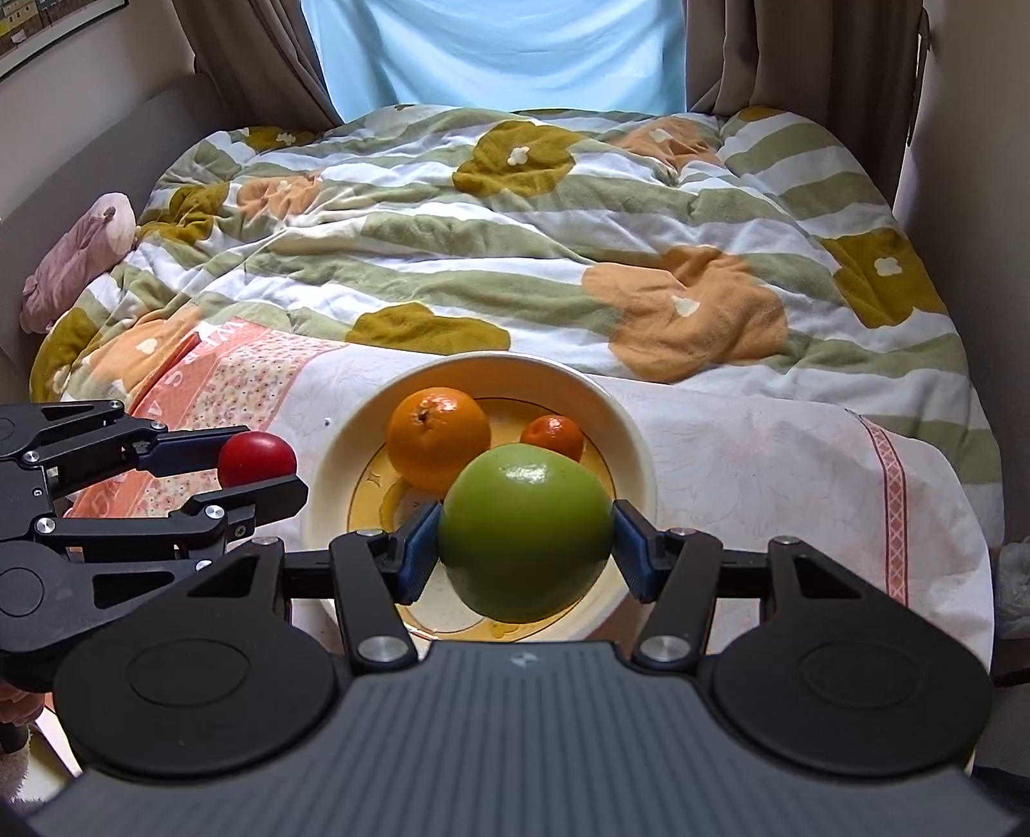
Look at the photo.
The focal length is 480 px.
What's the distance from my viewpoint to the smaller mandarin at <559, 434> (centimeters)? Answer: 26.7 cm
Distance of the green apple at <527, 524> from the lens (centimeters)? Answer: 11.4 cm
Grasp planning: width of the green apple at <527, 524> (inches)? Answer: 1.8 in
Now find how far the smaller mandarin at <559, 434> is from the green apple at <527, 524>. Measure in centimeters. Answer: 15.5 cm
